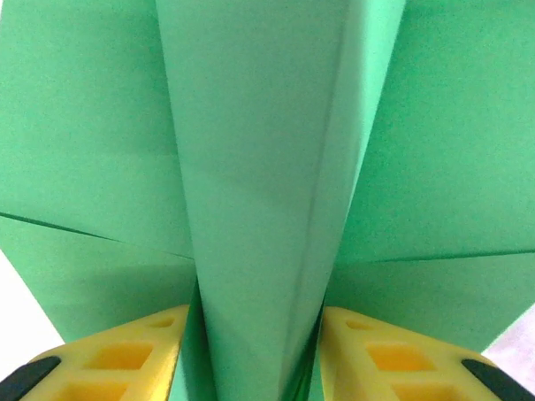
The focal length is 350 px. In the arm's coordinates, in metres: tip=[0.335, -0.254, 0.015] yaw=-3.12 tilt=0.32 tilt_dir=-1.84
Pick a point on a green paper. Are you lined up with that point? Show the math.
Green paper: at (93, 285)
Where the gripper would land: (260, 323)
Error right in the image ~ -0.044 m
Error up in the image ~ 0.011 m
Image right, in the arm's axes = (cos(yaw), sin(yaw)) = (cos(-3.12), sin(-3.12)) = (-1.000, -0.022)
Image up, in the arm's axes = (-sin(yaw), cos(yaw)) = (0.022, -1.000)
Move = error right * image right + error up * image up = -0.044 * (-1.000, -0.022) + 0.011 * (0.022, -1.000) = (0.044, -0.010) m
New position = tip + move = (0.335, -0.254) + (0.044, -0.010) = (0.379, -0.264) m
Length of the move = sqrt(0.044**2 + (-0.010)**2) = 0.045 m
Lined up (within 0.02 m)? 0.045 >= 0.02, so no
